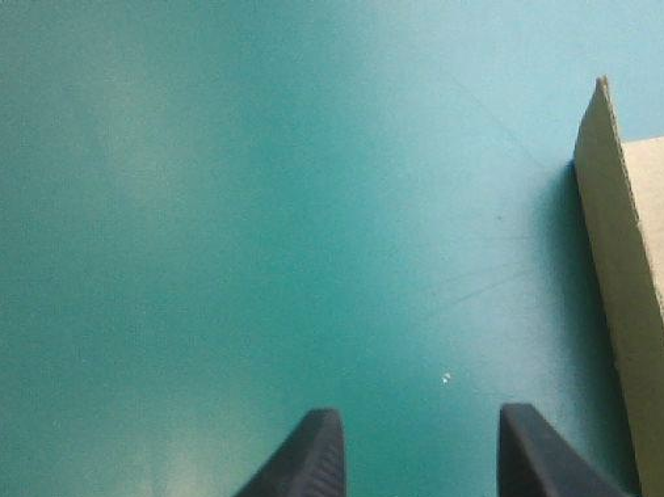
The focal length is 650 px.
Where's the teal-green cover located at (196,197) relative to the claw, left or right? Tell me briefly.
The teal-green cover located at (196,197)? left.
How far is the teal-green cover located at (196,197) from me, looking through this camera? Tell me briefly.
It's roughly 14.0 inches from the lens.
